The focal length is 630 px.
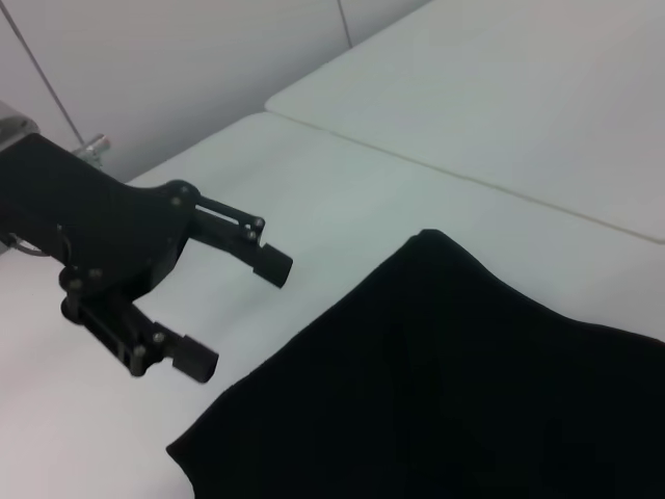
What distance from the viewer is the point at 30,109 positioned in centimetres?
71.6

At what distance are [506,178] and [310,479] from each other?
30.5 centimetres

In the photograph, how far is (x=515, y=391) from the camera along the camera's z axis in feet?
1.122

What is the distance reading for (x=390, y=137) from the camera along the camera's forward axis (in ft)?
2.107

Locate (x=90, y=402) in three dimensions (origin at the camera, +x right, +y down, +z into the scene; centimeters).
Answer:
(-17.7, 10.7, 45.4)

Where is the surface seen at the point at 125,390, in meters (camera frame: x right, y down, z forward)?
(-0.152, 0.098, 0.454)

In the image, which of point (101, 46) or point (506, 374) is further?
point (101, 46)

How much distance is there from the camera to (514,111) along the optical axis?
0.608 meters

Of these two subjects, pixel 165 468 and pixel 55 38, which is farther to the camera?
pixel 55 38

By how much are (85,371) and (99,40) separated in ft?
1.373

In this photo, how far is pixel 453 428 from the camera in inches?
13.28

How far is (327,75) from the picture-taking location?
32.69 inches

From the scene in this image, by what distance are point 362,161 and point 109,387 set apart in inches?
12.27

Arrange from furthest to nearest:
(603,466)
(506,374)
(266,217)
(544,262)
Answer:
(266,217), (544,262), (506,374), (603,466)

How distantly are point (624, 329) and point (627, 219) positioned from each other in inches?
4.13

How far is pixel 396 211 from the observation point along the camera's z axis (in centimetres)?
53.4

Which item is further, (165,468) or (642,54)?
(642,54)

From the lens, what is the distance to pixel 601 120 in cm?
55.3

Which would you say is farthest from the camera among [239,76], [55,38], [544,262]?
[239,76]

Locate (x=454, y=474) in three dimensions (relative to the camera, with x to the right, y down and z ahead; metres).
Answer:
(0.059, 0.112, 0.320)

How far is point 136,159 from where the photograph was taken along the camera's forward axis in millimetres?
807

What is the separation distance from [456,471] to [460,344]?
76 millimetres

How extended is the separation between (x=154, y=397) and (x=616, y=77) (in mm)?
501
